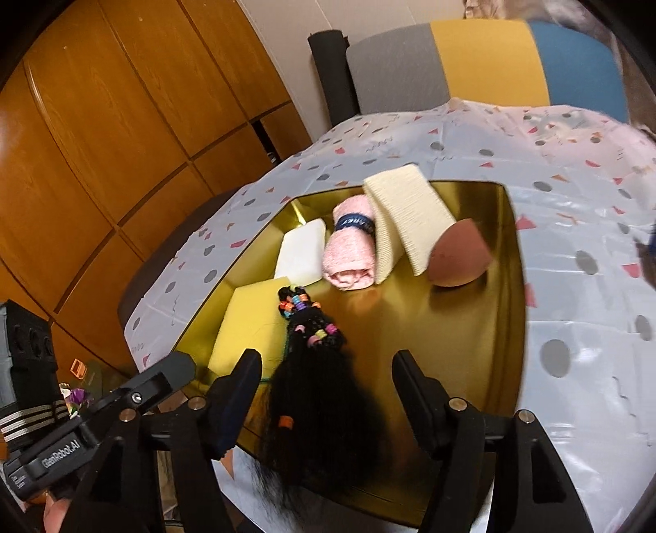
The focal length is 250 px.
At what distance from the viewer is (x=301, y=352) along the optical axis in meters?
0.166

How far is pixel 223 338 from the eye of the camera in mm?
225

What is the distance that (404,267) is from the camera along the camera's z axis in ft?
0.776

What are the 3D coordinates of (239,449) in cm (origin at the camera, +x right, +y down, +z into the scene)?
(-7.5, 14.0, 17.5)

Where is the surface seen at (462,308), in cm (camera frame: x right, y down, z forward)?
(11.1, 1.8, 18.4)

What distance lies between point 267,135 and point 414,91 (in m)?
0.740

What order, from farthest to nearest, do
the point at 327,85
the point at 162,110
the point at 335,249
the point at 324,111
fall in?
the point at 324,111
the point at 327,85
the point at 162,110
the point at 335,249

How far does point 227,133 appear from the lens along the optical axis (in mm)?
905

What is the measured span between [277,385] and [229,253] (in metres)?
0.328

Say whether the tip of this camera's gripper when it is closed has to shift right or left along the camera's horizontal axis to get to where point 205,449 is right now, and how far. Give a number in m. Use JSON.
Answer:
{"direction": "left", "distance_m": 0.037}

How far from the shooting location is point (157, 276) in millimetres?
533

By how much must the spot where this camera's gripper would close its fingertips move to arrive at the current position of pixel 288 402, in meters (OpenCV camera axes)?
(-0.023, 0.029, 0.002)

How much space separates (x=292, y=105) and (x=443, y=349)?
59.38 inches

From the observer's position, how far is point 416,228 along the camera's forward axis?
0.189 m

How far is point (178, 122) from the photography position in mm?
702

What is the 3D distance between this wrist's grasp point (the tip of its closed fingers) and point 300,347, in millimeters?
45

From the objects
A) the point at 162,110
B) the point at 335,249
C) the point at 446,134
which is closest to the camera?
the point at 335,249

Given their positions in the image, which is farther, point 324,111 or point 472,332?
point 324,111

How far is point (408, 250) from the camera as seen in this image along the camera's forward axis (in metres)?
0.183

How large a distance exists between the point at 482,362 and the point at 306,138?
152.4 cm

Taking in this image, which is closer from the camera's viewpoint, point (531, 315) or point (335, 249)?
point (531, 315)

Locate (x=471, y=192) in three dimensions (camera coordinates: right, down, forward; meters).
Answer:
(0.150, -0.096, 0.216)

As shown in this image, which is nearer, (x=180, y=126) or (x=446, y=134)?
(x=446, y=134)

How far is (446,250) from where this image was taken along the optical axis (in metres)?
0.179

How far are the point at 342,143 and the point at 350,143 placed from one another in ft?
0.146

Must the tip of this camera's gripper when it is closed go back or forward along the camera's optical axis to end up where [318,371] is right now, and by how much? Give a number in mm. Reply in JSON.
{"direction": "forward", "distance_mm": 21}

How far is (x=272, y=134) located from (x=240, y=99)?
0.265 meters
